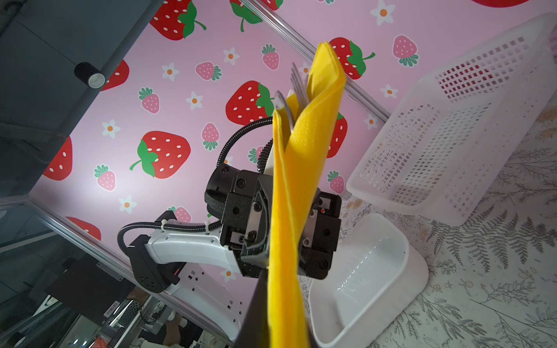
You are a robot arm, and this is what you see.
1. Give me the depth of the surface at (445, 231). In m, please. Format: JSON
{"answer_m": 0.337}
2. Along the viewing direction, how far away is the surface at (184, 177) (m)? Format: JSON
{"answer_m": 0.736}
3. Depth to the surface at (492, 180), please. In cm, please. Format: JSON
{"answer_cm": 31.3}
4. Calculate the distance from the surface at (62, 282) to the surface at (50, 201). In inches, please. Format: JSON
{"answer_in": 10.7}
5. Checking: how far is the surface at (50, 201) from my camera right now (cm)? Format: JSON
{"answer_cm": 68.3}
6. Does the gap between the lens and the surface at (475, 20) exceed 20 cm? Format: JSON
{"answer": true}
